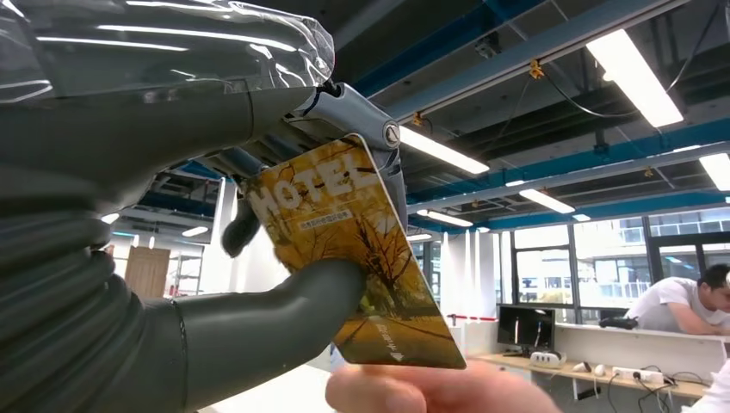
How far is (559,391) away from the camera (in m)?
2.232

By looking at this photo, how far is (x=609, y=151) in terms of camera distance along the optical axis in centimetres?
385.7

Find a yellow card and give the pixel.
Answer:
(361, 249)

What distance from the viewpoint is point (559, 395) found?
87.70 inches
